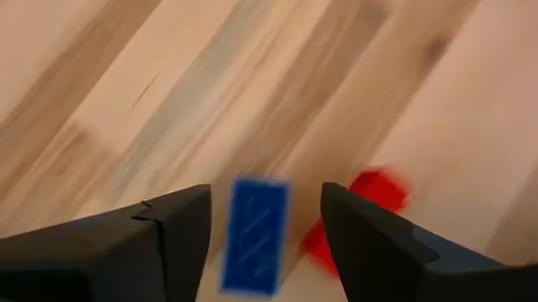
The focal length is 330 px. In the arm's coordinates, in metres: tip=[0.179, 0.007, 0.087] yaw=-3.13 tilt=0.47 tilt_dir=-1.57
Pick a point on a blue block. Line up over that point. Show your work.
Blue block: pixel (254, 235)
Where the gripper would land: (253, 190)
Gap right in the image ≈ 0.001 m
Gap up in the image ≈ -0.026 m
Image right, in the arm's axes = (cos(yaw), sin(yaw)) = (cos(-3.13), sin(-3.13)) = (-1.000, -0.012)
Image up, in the arm's axes = (-sin(yaw), cos(yaw)) = (0.012, -1.000)
Move = gap right × image right + gap up × image up = 0.001 × (-1.000, -0.012) + (-0.026) × (0.012, -1.000) = (-0.001, 0.026) m
New position = tip + move = (0.179, 0.007) + (-0.001, 0.026) = (0.178, 0.033) m
Distance to move = √((-0.001)² + 0.026²) = 0.026 m
Lined up to begin with (within 0.02 m)? 0.026 ≥ 0.02, so no
